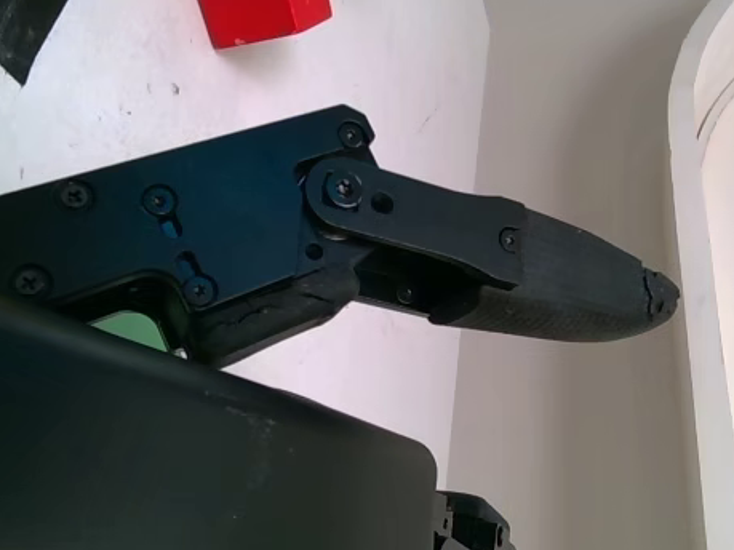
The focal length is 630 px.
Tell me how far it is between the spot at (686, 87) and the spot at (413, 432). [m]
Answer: They're about 0.554 m apart.
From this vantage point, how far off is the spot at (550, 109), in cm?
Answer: Roughly 93.1 cm.
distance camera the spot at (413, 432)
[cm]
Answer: 58.2 cm from the camera.
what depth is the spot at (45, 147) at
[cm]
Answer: It's roughly 21.7 cm from the lens.
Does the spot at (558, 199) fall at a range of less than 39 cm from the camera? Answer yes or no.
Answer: no
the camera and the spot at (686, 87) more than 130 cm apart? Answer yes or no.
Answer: no
